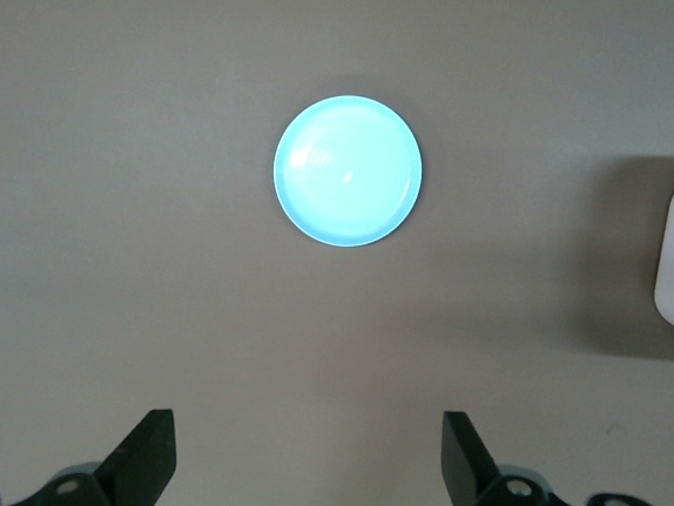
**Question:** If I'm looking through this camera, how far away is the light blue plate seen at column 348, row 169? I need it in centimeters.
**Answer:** It's about 58.3 centimeters away.

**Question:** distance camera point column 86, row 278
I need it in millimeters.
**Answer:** Somewhere near 637 millimeters.

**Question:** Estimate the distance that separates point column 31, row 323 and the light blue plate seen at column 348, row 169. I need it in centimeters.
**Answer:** roughly 50.8 centimeters

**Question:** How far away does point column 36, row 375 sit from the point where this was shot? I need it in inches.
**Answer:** Point column 36, row 375 sits about 26.1 inches away.

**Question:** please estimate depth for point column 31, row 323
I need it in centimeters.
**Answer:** Roughly 65.2 centimeters.

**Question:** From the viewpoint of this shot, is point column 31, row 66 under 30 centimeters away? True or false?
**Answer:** false

